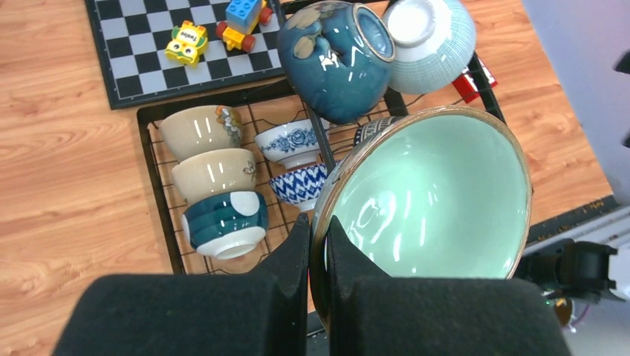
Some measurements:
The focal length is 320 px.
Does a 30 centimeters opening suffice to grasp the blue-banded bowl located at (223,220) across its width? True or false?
True.
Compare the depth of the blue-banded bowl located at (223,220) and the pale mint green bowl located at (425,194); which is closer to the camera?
The pale mint green bowl.
